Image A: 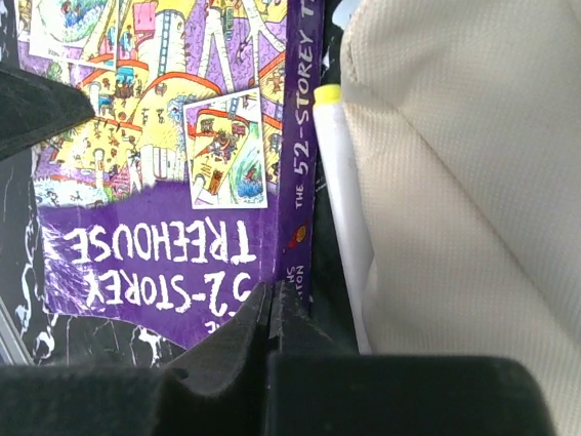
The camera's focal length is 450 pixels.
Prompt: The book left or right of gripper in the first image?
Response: left

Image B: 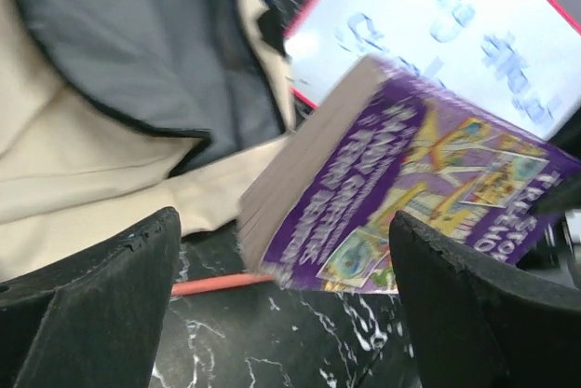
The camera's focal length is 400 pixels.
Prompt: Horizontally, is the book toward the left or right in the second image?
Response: right

